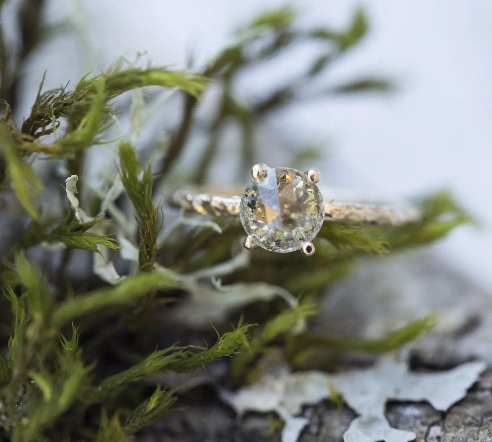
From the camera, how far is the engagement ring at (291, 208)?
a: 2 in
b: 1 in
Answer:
a
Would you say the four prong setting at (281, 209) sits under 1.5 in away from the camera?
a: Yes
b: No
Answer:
b
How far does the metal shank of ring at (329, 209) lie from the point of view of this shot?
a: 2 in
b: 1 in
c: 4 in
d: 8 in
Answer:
a
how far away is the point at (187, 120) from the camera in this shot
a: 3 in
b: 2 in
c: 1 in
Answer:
a
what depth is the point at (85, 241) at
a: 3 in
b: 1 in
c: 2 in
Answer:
c
